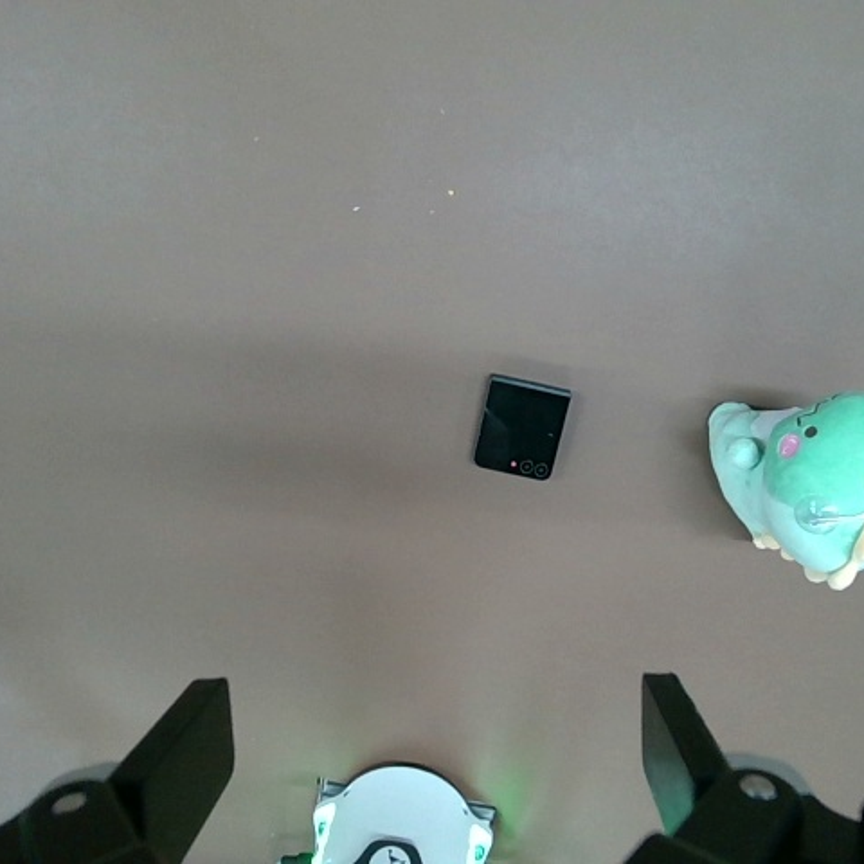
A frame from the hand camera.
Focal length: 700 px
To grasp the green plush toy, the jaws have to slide right.
